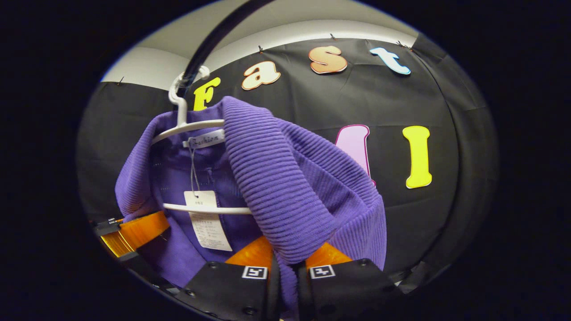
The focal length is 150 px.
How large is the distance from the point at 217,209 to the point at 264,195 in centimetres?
7.4

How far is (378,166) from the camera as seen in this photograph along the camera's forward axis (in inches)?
17.50

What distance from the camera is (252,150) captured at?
0.297ft

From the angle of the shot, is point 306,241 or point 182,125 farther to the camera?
point 182,125

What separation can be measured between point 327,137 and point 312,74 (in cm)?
37.5

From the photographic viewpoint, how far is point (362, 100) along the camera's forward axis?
0.478m

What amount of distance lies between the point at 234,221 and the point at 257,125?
109 millimetres

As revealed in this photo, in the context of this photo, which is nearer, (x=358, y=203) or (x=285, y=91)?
(x=358, y=203)

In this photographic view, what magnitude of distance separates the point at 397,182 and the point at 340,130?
31.7cm

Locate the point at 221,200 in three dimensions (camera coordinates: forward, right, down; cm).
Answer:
(13.4, -6.8, 4.3)

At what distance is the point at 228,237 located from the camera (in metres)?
0.131

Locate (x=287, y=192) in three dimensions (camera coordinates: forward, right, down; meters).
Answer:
(0.088, 0.001, 0.020)

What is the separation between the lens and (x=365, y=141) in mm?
456

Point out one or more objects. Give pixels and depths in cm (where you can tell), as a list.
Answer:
- hanger (182,115)
- tag (206,223): 13.0 cm
- rail (214,40)

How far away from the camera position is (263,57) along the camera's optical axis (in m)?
0.631

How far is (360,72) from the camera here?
475 mm

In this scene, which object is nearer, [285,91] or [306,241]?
[306,241]

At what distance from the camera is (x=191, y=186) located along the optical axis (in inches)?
5.28
